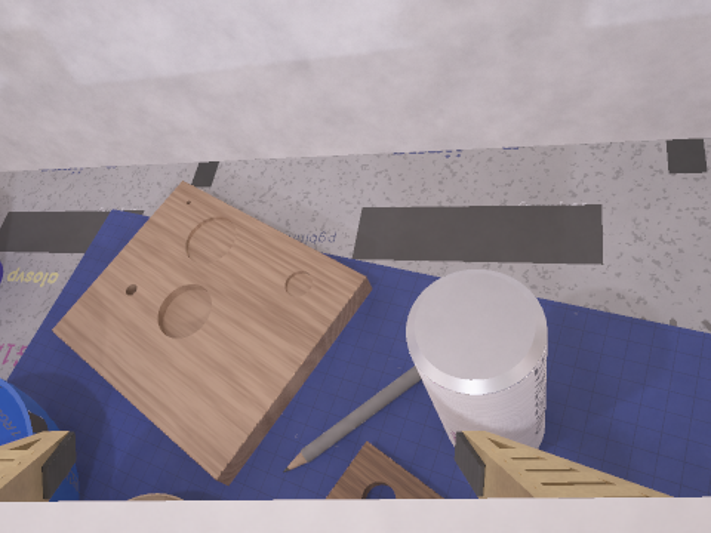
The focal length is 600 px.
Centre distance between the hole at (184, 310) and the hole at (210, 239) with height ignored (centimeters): 6.0 centimetres
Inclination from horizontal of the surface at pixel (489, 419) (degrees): 90°
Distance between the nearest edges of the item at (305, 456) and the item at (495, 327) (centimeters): 1.8 centimetres
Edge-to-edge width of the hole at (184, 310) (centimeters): 4.3 centimetres
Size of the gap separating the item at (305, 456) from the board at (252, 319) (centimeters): 2.6 centimetres
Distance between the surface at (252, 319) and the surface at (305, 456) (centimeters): 9.8 centimetres
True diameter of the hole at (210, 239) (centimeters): 4.2 centimetres
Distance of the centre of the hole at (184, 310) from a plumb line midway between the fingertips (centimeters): 22.5 centimetres
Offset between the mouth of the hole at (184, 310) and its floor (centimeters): 0.8 centimetres
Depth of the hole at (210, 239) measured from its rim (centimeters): 0.4 centimetres
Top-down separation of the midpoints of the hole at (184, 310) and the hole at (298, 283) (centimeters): 8.6 centimetres
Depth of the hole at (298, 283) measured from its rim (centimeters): 0.4 centimetres
